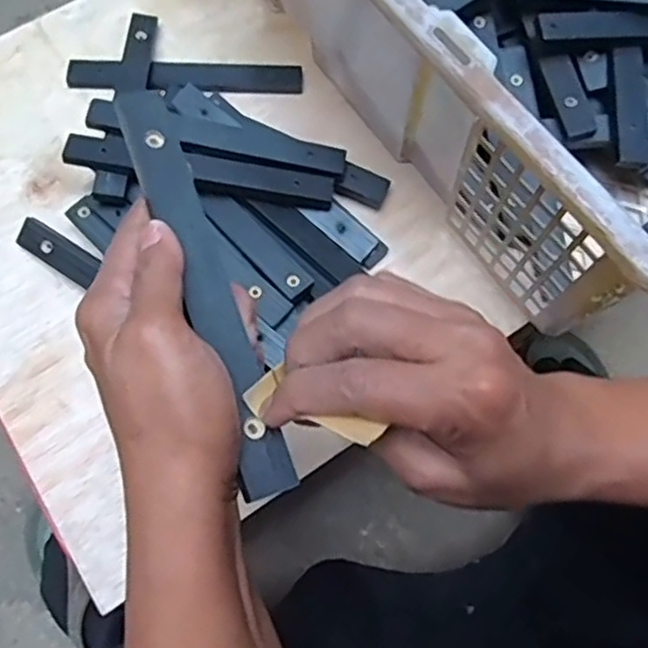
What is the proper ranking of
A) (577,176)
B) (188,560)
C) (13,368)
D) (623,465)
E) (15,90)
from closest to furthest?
1. (188,560)
2. (623,465)
3. (577,176)
4. (13,368)
5. (15,90)

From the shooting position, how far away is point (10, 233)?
0.447m

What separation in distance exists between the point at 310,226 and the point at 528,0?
0.208 metres

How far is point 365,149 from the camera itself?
1.590 ft

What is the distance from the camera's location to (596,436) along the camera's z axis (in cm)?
26.9

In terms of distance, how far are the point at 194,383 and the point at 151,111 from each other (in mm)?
129

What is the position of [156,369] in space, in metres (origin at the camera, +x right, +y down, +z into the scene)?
(-0.056, 0.015, 0.221)

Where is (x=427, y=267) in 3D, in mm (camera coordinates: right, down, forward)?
(70, -39, 460)

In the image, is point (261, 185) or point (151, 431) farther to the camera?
point (261, 185)

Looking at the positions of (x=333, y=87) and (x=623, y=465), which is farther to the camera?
(x=333, y=87)

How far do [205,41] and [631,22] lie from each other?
301mm

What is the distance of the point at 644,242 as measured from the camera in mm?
289

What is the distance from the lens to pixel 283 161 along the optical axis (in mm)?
436

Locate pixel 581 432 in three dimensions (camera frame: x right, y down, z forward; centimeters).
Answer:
(9.9, 4.1, 26.6)

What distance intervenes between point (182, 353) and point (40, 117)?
337 mm

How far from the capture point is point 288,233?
434 mm

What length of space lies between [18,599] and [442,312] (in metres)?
0.634

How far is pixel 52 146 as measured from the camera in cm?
46.8

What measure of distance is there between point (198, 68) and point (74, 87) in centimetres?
9.3

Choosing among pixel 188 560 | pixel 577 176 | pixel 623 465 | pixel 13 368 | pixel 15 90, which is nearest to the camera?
pixel 188 560

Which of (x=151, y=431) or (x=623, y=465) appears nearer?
(x=151, y=431)

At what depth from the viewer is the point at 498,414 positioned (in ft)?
0.742

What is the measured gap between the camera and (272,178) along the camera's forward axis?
0.433m
